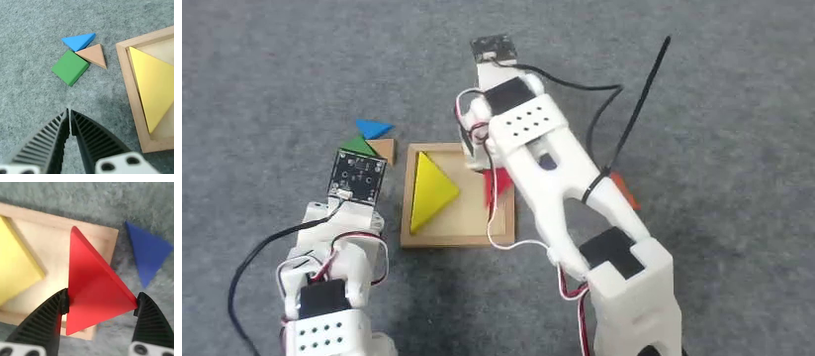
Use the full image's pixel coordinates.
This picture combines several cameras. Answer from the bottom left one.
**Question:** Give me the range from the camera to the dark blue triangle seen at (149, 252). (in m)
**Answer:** 0.147m

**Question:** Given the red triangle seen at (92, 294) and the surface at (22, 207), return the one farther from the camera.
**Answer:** the surface at (22, 207)

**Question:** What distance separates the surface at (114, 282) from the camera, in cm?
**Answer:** 9.8cm

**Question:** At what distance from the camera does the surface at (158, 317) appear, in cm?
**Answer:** 9.3cm

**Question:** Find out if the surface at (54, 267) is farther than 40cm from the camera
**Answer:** nope

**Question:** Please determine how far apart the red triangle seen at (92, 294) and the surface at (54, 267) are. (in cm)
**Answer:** 7.0cm

